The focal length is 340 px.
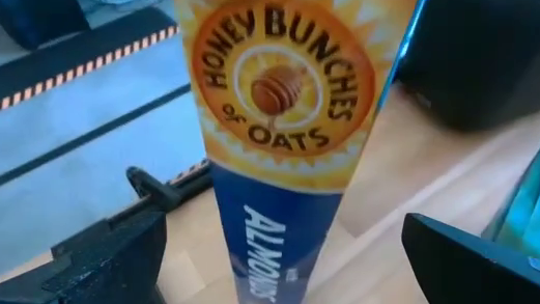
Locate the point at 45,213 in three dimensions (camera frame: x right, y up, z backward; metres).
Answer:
(-0.954, -0.259, -1.350)

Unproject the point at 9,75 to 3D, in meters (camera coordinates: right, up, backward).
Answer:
(-1.659, 0.490, -2.048)

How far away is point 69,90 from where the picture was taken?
1.905 m

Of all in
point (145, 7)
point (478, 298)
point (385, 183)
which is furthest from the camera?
point (145, 7)

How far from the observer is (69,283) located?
0.193 ft

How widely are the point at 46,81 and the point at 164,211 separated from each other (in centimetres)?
210.1

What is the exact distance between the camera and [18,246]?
1.252m

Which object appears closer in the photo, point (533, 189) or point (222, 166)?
point (222, 166)

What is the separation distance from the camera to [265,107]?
0.106m

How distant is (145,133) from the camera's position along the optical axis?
1.635 meters

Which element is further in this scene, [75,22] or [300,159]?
[75,22]

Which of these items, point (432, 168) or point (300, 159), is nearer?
point (300, 159)

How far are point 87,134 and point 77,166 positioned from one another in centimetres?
21.9

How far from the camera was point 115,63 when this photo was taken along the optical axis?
206.0 cm

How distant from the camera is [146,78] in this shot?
6.397 ft

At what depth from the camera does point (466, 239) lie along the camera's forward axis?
8.5 centimetres

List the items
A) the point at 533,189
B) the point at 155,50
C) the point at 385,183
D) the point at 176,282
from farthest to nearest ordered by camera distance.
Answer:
the point at 155,50 → the point at 385,183 → the point at 176,282 → the point at 533,189

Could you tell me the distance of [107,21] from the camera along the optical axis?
7.912 ft

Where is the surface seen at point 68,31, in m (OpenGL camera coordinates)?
(-1.422, 0.849, -2.311)

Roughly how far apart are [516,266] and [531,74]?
0.371 meters

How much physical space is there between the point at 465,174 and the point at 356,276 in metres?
0.180

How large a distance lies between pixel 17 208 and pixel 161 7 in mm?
1745
